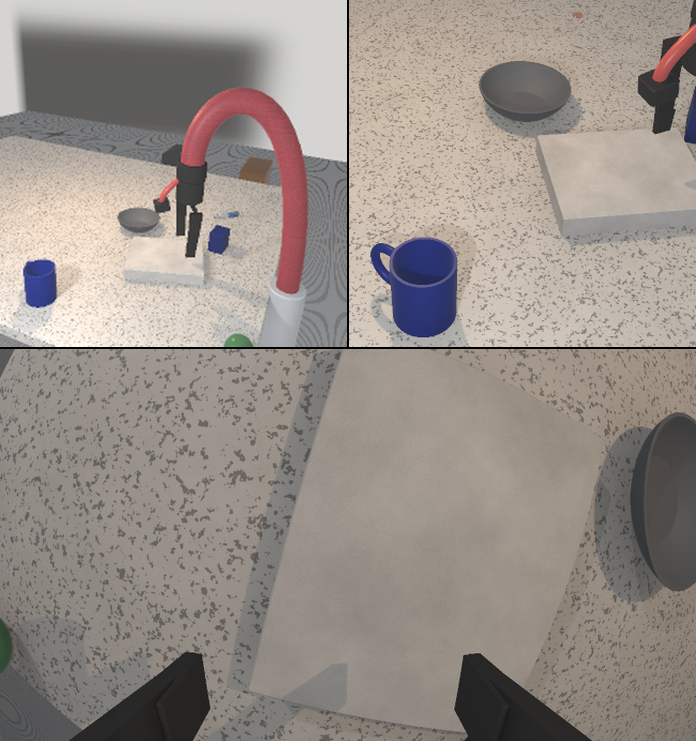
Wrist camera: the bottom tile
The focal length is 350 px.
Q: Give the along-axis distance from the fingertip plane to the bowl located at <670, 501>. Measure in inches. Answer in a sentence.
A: The along-axis distance from the fingertips to the bowl located at <670, 501> works out to 3.7 inches.
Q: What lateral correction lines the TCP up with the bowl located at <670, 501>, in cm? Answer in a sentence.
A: Measured sideways from the fingers, the position of the bowl located at <670, 501> is 27.8 centimetres to the right.
